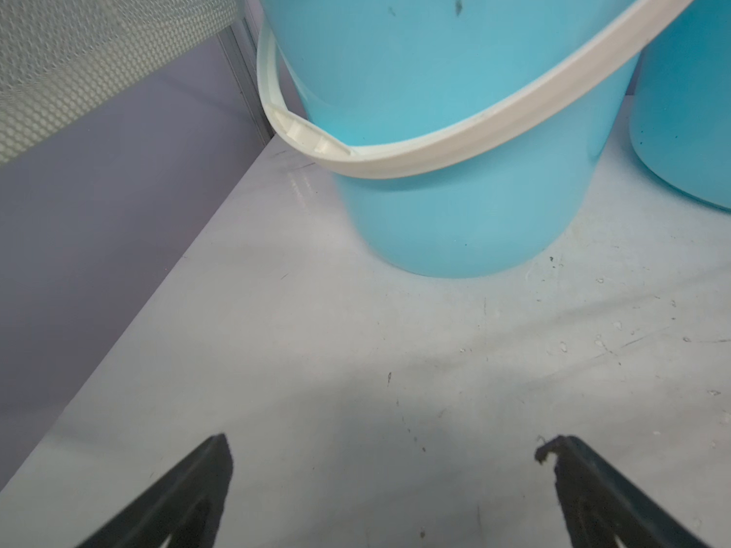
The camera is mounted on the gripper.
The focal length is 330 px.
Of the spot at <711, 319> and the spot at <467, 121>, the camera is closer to the spot at <467, 121>.
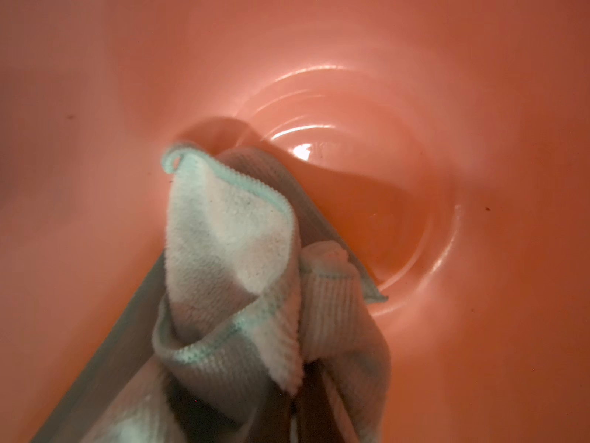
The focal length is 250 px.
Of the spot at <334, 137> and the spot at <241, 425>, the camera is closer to the spot at <241, 425>.
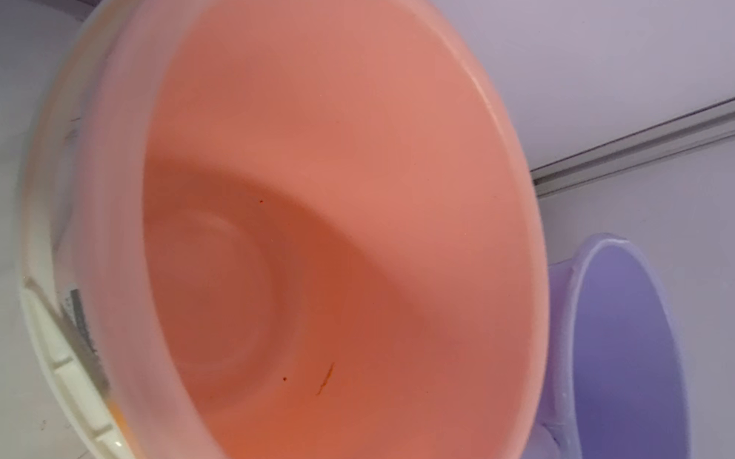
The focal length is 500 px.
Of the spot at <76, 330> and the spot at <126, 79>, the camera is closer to the spot at <126, 79>.
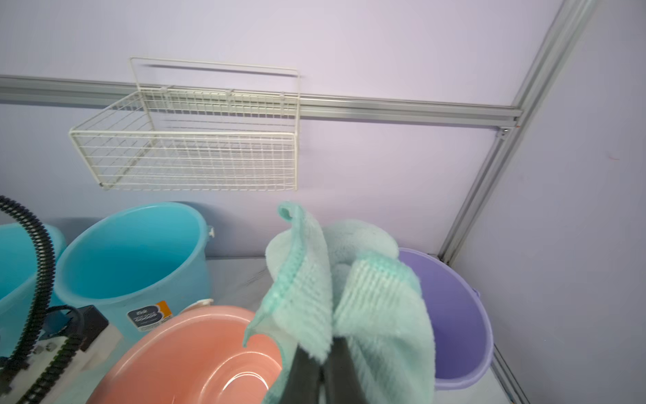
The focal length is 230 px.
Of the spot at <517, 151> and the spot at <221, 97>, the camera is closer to the spot at <221, 97>.
